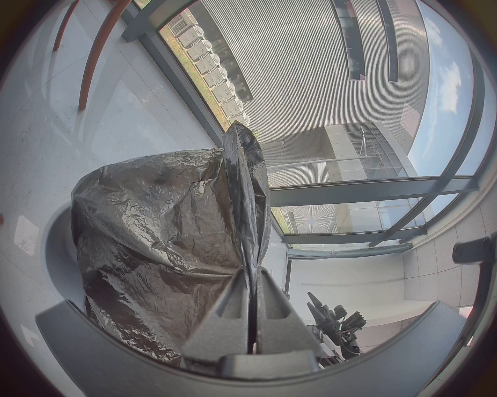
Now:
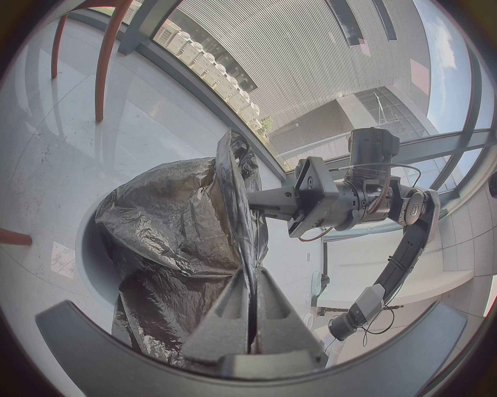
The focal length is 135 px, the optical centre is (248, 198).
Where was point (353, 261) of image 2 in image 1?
[315, 281]
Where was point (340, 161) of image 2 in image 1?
[312, 188]
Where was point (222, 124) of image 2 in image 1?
[203, 132]
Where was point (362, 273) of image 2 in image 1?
[323, 293]
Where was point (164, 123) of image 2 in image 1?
[144, 122]
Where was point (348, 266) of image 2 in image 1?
[310, 285]
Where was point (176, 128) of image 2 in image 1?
[155, 130]
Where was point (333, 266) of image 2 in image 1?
[295, 283]
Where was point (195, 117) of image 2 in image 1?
[178, 121]
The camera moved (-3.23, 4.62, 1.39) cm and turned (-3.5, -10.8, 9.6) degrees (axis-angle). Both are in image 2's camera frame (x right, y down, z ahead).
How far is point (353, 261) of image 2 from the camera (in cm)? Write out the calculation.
Same point in image 1: (315, 281)
Lens distortion: too large to triangulate
Estimated depth ~ 233.5 cm
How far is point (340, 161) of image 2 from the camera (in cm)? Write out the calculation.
Same point in image 1: (312, 188)
Lens distortion: too large to triangulate
Estimated depth ~ 96.1 cm
